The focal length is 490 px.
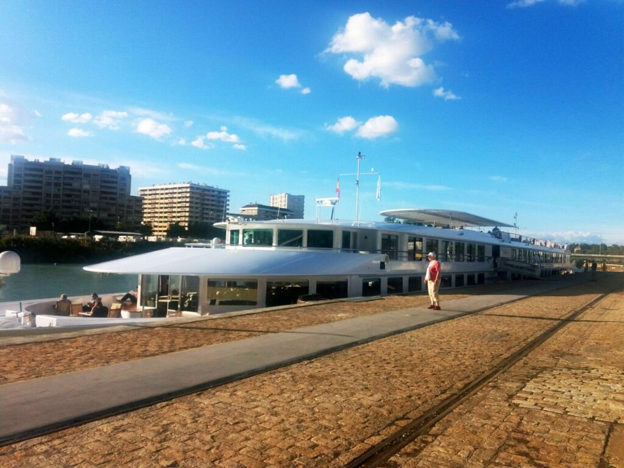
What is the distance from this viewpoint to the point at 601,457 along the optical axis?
4211 mm

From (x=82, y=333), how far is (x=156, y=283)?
856cm

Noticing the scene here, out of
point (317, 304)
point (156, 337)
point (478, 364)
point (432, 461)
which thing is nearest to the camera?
point (432, 461)

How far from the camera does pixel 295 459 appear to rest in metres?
4.05

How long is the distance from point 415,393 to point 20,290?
3937cm

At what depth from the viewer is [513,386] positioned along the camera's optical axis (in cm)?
643

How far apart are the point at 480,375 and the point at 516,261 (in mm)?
33785

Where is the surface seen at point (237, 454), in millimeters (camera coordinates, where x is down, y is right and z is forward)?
(1836, -620, 4094)

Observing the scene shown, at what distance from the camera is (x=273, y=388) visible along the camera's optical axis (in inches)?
238

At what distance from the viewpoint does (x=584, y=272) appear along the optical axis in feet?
225

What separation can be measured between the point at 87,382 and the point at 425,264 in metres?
21.1

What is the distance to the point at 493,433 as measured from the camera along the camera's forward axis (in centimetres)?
470

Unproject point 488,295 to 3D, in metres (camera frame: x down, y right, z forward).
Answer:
(2.62, 7.54, 21.05)

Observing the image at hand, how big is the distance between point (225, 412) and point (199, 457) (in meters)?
1.11

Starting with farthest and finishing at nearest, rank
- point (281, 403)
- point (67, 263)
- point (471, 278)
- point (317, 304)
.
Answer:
point (67, 263)
point (471, 278)
point (317, 304)
point (281, 403)

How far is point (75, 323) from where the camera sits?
44.7 ft

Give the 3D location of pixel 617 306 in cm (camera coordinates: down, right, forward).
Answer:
(273, 1154, 1859)

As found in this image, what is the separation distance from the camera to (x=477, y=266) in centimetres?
3262

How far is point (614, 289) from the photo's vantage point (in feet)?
97.1

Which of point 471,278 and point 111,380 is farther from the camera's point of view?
point 471,278

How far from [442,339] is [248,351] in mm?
4149

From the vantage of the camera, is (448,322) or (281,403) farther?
(448,322)

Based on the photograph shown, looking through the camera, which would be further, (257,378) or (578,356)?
(578,356)
